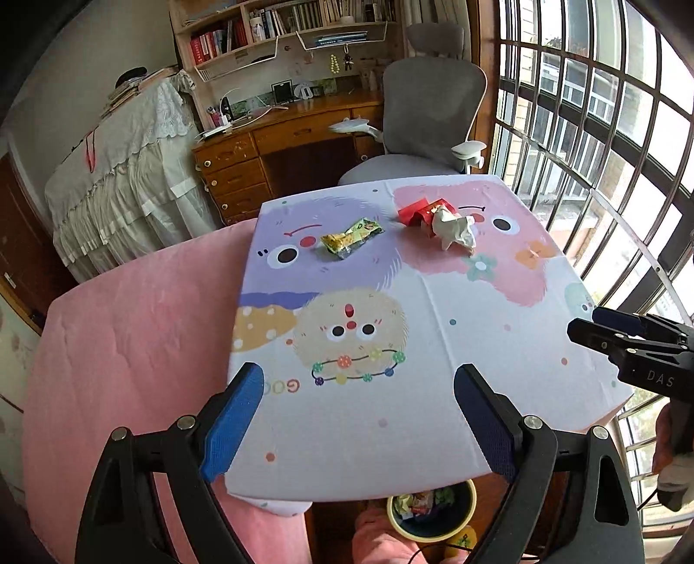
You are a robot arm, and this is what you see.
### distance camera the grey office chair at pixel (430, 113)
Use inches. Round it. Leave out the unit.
36

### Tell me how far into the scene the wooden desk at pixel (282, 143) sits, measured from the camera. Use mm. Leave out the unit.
1156

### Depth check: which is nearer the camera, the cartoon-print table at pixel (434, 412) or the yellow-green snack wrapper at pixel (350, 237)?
cartoon-print table

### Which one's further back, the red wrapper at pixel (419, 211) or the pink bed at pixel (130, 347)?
pink bed

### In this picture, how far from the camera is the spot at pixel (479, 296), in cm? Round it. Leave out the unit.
42

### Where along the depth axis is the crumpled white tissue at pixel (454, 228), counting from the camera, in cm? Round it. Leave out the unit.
44

